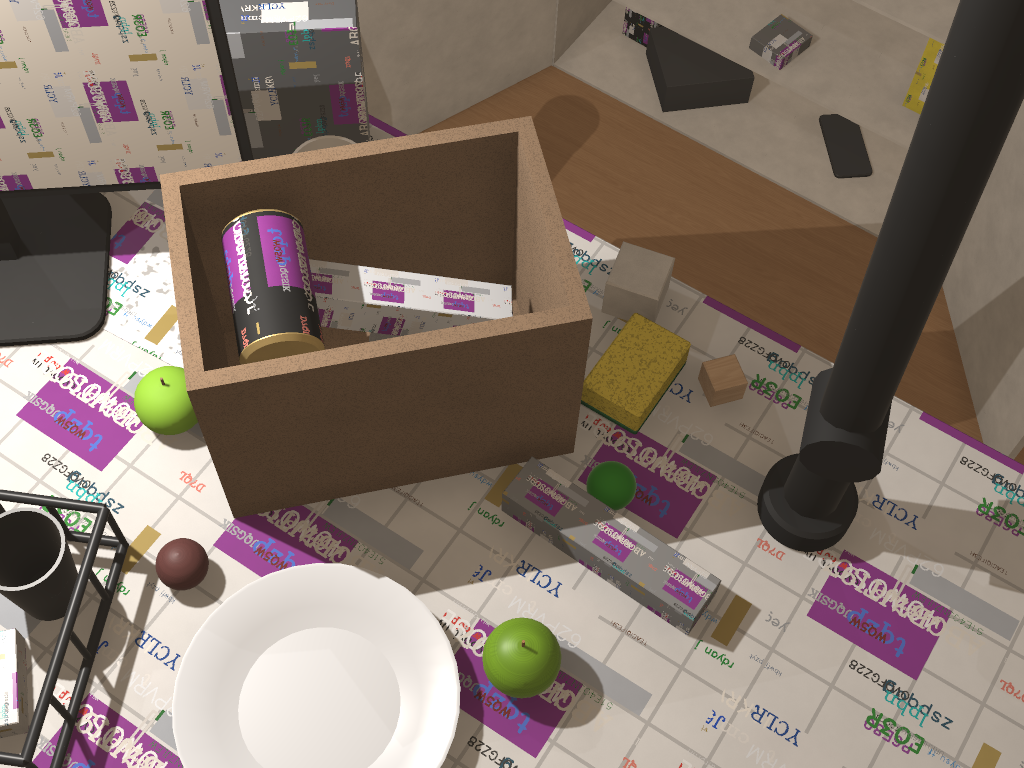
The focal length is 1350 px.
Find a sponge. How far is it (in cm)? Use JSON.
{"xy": [635, 373], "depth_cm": 119.6}
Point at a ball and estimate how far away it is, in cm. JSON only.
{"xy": [182, 564], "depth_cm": 109.0}
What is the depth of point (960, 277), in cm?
230.8
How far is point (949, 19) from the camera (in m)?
2.06
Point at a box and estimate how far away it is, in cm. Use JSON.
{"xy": [610, 545], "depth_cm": 111.3}
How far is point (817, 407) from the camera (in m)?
1.02
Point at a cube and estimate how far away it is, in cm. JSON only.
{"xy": [722, 380], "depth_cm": 120.0}
